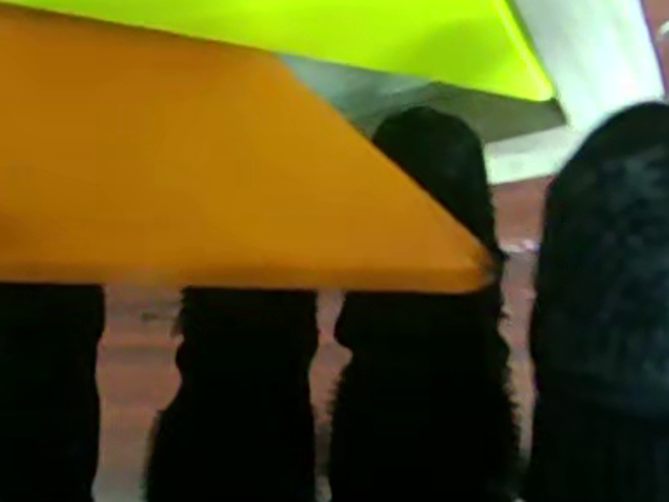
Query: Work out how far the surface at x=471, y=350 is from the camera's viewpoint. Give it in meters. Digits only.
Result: 0.134
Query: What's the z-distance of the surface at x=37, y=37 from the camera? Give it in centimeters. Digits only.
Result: 11.2
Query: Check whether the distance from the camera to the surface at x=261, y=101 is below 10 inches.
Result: Yes.
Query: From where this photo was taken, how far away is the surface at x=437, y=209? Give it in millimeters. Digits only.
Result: 111
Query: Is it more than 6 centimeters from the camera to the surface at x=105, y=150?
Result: Yes.
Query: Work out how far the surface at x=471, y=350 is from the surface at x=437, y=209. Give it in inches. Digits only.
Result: 1.2
